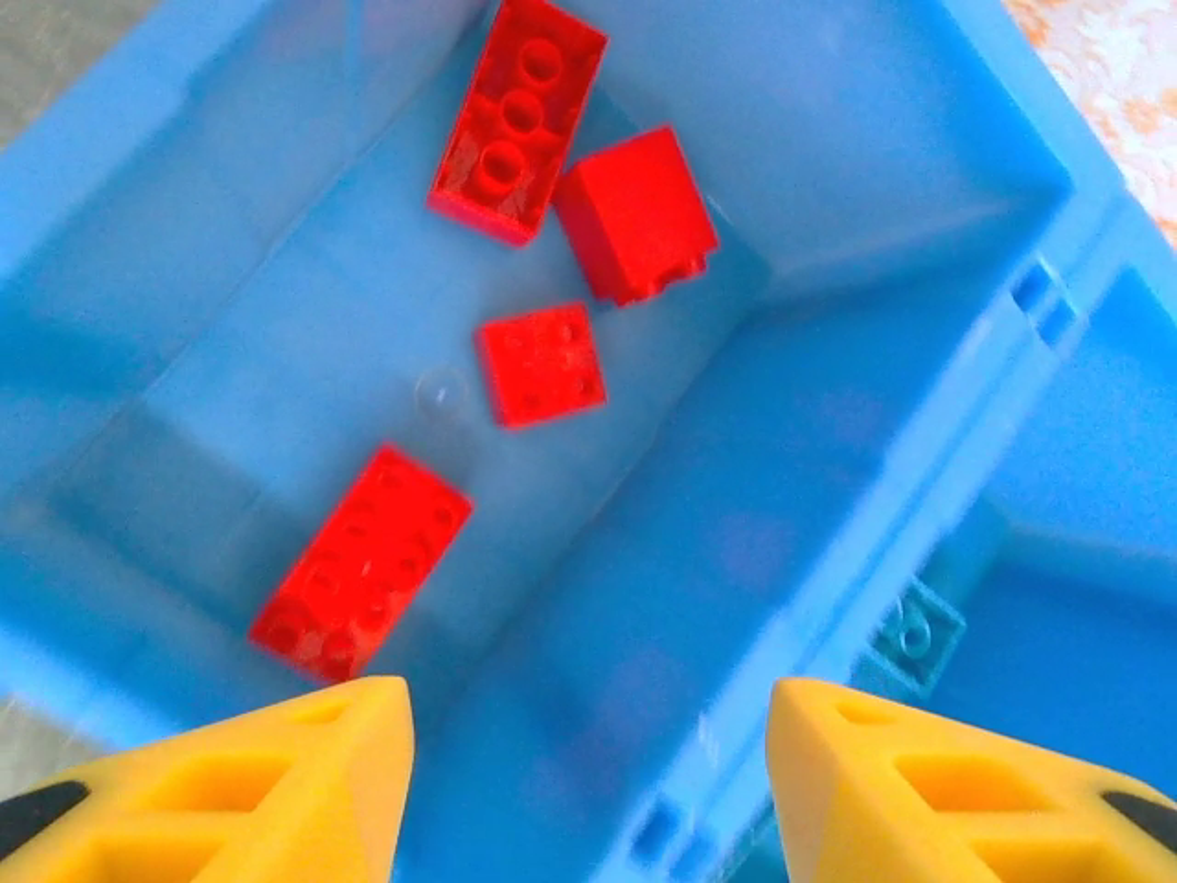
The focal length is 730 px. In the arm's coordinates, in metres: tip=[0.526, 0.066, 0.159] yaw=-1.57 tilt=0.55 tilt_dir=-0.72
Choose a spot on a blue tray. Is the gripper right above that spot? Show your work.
Blue tray: at (239, 302)
Where the gripper would land: (437, 549)
Offset right in the image: about -0.050 m
Offset up in the image: about 0.071 m
Image right, in the arm's axes = (cos(yaw), sin(yaw)) = (cos(-1.57), sin(-1.57)) = (0.001, -1.000)
Image up, in the arm's axes = (-sin(yaw), cos(yaw)) = (1.000, 0.001)
Move = offset right * image right + offset up * image up = -0.050 * (0.001, -1.000) + 0.071 * (1.000, 0.001) = (0.071, 0.050) m
Target = tip + move = (0.526, 0.066) + (0.071, 0.050) = (0.597, 0.116) m
Length of the move = sqrt(0.071^2 + 0.050^2) = 0.087 m
Lined up (within 0.02 m)? 0.087 >= 0.02, so no
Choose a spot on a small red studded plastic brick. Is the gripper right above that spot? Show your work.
Small red studded plastic brick: at (541, 363)
Where the gripper would land: (437, 549)
Offset right in the image: about 0.033 m
Offset up in the image: about 0.053 m
Image right, in the arm's axes = (cos(yaw), sin(yaw)) = (cos(-1.57), sin(-1.57)) = (0.001, -1.000)
Image up, in the arm's axes = (-sin(yaw), cos(yaw)) = (1.000, 0.001)
Move = offset right * image right + offset up * image up = 0.033 * (0.001, -1.000) + 0.053 * (1.000, 0.001) = (0.053, -0.033) m
Target = tip + move = (0.526, 0.066) + (0.053, -0.033) = (0.579, 0.033) m
Length of the move = sqrt(0.053^2 + (-0.033)^2) = 0.062 m
Lined up (within 0.02 m)? 0.062 >= 0.02, so no
